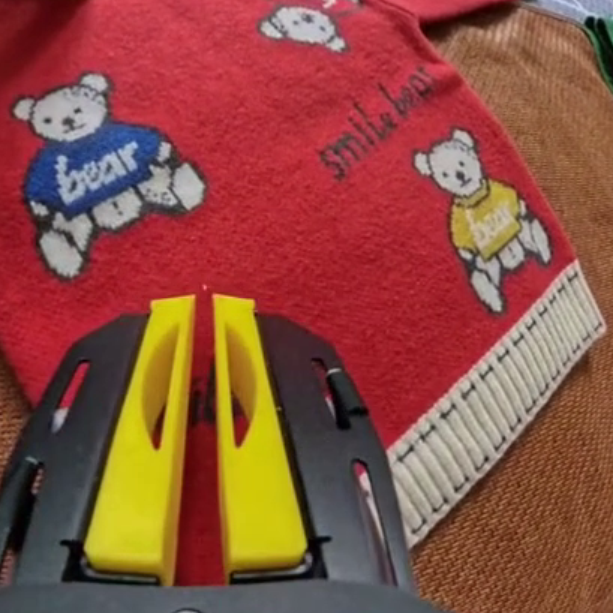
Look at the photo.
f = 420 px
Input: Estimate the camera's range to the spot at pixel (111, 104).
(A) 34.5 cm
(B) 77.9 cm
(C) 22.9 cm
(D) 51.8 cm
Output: (C) 22.9 cm
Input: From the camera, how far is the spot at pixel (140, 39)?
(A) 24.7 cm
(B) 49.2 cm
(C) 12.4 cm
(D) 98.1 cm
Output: (A) 24.7 cm
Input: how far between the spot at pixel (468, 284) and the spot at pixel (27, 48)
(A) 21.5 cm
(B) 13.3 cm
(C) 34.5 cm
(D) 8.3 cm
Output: (C) 34.5 cm
